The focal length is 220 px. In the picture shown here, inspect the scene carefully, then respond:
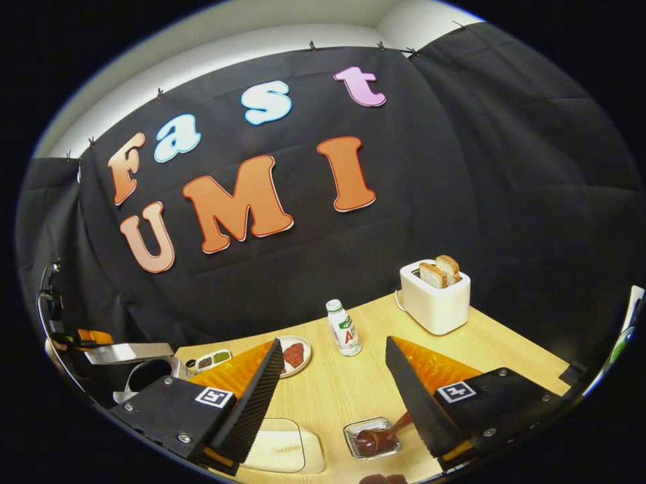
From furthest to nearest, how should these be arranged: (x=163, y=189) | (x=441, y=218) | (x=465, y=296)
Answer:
(x=441, y=218), (x=163, y=189), (x=465, y=296)

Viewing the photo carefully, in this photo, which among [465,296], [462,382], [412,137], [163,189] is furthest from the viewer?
[412,137]

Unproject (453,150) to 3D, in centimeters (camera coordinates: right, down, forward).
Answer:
(59.3, -48.0, 77.3)

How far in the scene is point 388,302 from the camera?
0.700m

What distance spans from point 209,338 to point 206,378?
1005 mm

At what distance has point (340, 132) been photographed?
715 mm

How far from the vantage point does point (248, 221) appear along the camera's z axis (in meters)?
0.743

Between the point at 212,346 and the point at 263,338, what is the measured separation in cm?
24.4

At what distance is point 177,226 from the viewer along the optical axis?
0.700 metres

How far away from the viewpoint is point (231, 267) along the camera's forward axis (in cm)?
76.8

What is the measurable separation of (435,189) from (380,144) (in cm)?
31.8

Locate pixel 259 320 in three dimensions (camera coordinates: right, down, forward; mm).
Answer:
(-270, 372, 829)

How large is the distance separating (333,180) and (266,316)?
0.666 meters

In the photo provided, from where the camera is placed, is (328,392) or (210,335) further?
(210,335)

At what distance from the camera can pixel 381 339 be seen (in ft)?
1.689

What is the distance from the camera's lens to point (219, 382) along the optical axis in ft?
0.248

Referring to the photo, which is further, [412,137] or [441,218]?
[441,218]

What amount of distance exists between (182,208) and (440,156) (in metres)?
1.084

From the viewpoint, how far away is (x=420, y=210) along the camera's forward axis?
0.821m

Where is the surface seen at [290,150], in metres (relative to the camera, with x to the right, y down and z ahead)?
(-0.119, -0.370, 0.707)

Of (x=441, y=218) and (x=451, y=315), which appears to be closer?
(x=451, y=315)

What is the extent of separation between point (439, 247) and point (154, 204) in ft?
4.053

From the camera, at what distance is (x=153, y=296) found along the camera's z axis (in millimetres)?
755
